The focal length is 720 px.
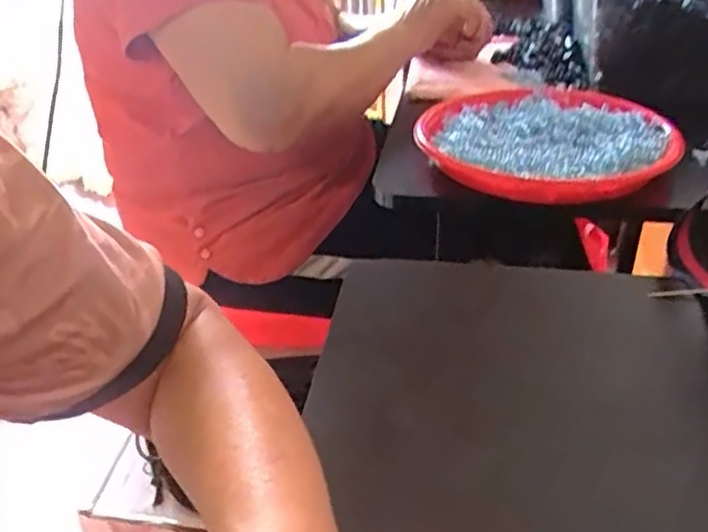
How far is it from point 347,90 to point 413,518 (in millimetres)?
687

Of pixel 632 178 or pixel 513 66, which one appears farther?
pixel 513 66

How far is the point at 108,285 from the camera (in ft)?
1.015

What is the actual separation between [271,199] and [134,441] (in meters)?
0.328

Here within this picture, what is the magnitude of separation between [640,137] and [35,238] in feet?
1.938

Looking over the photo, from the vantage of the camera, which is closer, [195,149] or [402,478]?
[402,478]

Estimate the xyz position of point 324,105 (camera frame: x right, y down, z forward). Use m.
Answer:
(-0.040, -0.217, 0.970)

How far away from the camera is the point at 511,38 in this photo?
1.094 meters

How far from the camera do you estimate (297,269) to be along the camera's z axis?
955 mm

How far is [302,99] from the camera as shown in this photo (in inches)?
28.86

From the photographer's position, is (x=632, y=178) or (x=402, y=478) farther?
(x=632, y=178)

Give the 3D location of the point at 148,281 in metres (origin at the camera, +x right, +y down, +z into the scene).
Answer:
(-0.095, 0.007, 0.331)

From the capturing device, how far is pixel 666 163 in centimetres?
62.0

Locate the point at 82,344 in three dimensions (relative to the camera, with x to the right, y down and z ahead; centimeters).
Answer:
(-11.7, 3.4, 30.7)

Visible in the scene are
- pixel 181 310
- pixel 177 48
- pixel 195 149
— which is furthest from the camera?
pixel 195 149

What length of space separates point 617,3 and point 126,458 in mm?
729

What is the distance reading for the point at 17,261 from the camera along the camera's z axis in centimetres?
27.8

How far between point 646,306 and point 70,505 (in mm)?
572

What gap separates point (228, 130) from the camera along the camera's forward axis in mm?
755

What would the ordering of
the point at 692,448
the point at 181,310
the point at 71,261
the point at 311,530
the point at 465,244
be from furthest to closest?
the point at 465,244, the point at 692,448, the point at 181,310, the point at 71,261, the point at 311,530

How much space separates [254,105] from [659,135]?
15.87 inches

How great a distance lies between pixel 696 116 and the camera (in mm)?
720

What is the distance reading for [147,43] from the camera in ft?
2.534
